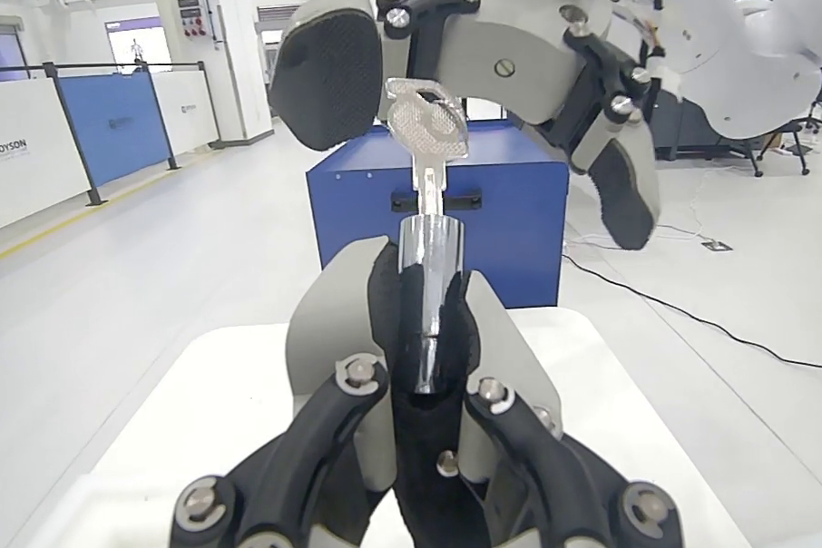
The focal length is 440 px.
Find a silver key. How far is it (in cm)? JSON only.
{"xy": [425, 118], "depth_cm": 14.1}
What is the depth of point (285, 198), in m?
3.53
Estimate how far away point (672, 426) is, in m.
1.23
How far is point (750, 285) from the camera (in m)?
1.96
